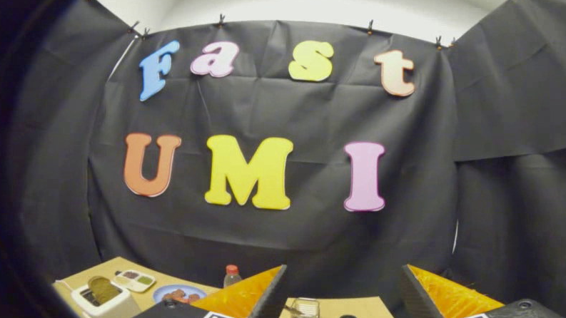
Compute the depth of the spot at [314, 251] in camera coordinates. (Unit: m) About 0.840 m.
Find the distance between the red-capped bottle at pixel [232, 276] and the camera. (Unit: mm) The red-capped bottle at pixel [232, 276] sits about 537 mm away.
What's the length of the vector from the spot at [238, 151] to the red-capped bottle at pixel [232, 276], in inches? About 21.9 in.
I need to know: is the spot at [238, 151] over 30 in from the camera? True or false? true
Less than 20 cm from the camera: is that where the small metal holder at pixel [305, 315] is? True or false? false
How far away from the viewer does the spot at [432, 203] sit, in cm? Close to 77.8 cm.
